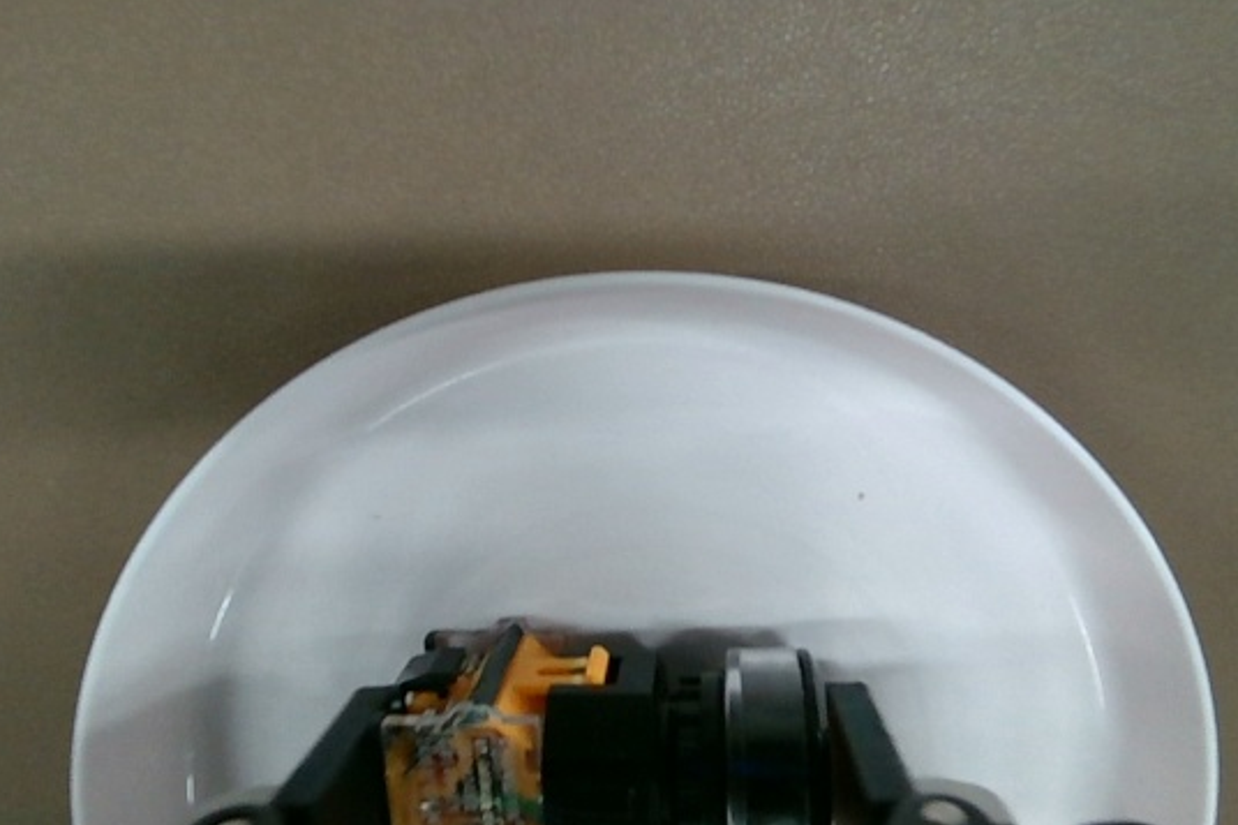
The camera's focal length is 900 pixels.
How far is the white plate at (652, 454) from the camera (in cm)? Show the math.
Physical size ≈ 15.9 cm
Edges: (126, 569), (1163, 560)
Size in the image = √((1163 - 126)² + (569 - 560)²) = 1037 px
Depth = focal length × physical size / size in the image = 900 × 15.9 / 1037 = 13.8 cm
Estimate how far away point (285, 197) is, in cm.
14.2
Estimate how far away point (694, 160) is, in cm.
14.2
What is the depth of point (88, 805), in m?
0.14
